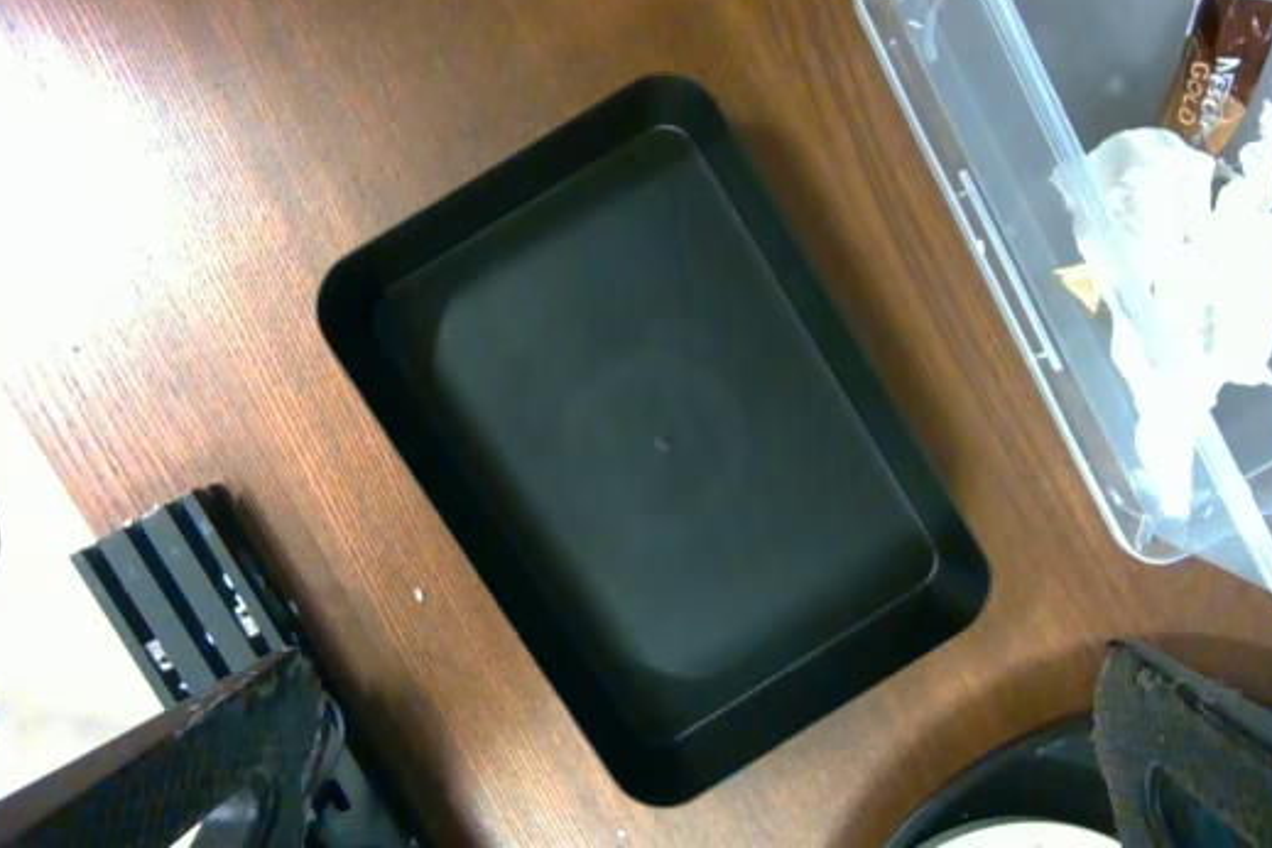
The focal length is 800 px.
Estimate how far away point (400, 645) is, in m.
0.365
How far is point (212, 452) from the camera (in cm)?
35.3
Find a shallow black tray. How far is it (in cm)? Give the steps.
Pixel: (596, 349)
Endpoints: (490, 171), (824, 711)
Size in the image = √((824 - 490)² + (711 - 171)²) = 635 px
True size ≈ 28.4 cm
Depth = focal length · true size / size in the image = 800 · 28.4 / 635 = 35.8 cm
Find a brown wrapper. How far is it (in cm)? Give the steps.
Pixel: (1234, 25)
Endpoints: (1183, 59), (1255, 81)
Size in the image = √((1255 - 1183)² + (81 - 59)²) = 75 px
True size ≈ 3.3 cm
Depth = focal length · true size / size in the image = 800 · 3.3 / 75 = 35.2 cm
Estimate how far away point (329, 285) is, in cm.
33.6
